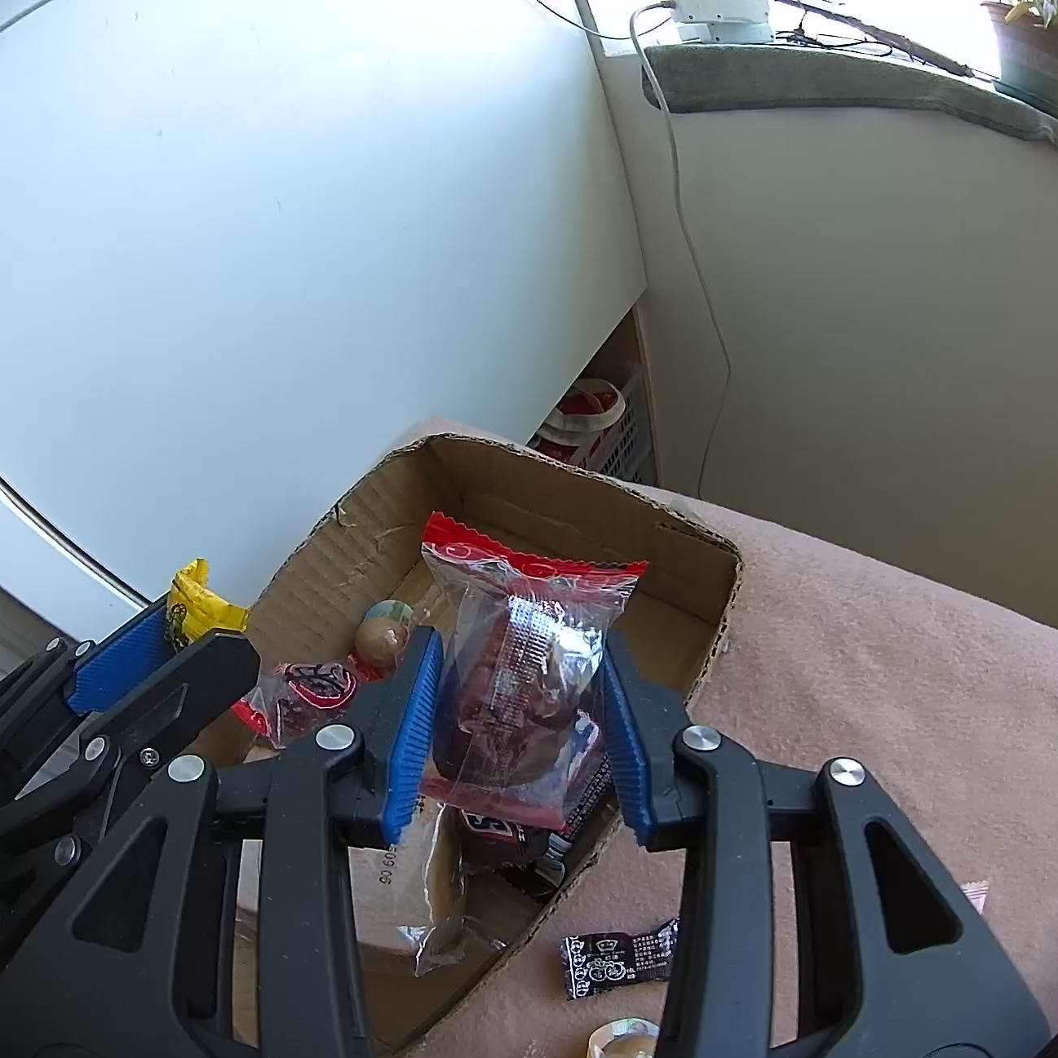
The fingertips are 8.4 cm off the bed.
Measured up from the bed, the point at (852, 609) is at 0.0 cm.
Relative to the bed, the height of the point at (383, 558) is 2.0 cm.
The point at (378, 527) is 3.3 cm above the bed.
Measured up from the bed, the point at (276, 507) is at 2.7 cm.
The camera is 20.5 cm above the bed.
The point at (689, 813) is 12.4 cm above the bed.
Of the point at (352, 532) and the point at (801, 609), the point at (352, 532) is higher.
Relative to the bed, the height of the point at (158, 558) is 7.1 cm.
